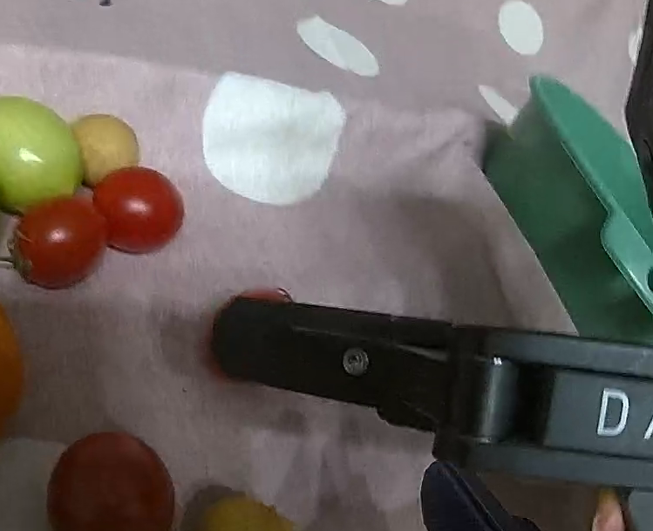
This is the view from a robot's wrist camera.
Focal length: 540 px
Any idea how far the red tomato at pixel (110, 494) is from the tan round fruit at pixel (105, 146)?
11.5 cm
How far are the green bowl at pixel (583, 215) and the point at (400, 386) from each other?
18.4 cm
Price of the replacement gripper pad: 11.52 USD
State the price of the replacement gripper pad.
The replacement gripper pad costs 11.52 USD.
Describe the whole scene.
A black gripper reaches in from the right over a pinkish cloth with white spots. Small round produce in red, green, yellow and orange lies mostly on the left side. A green plastic container sits on the right.
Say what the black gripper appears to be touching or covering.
It is over a small red round item, likely a tomato, that is mostly hidden beneath it.
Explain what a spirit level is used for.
A spirit level is used to check whether a surface is perfectly horizontal or vertical.
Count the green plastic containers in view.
There is one green plastic container.
